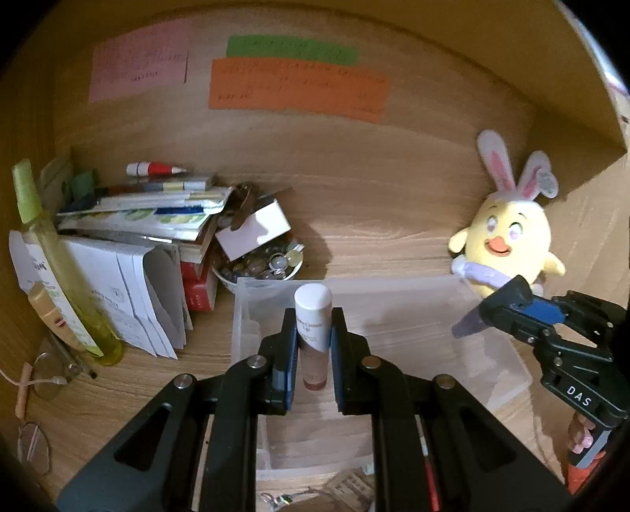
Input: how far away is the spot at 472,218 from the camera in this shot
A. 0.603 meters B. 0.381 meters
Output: B
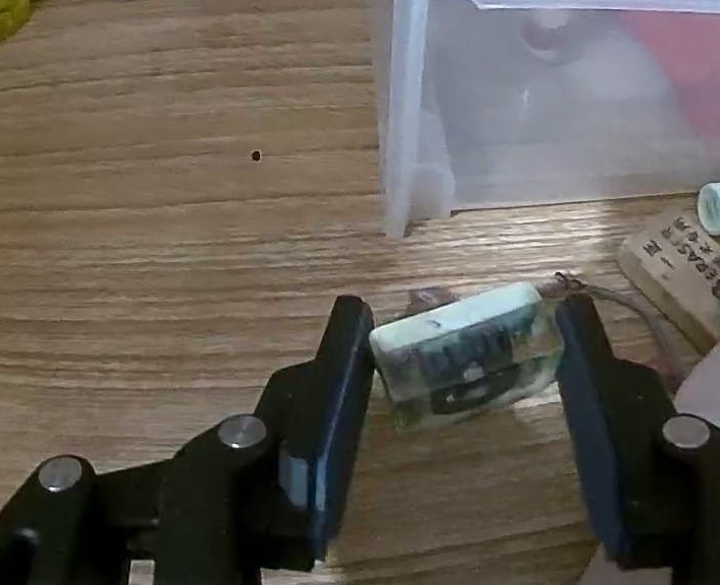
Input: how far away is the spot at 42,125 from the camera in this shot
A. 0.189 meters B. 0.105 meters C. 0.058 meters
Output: A
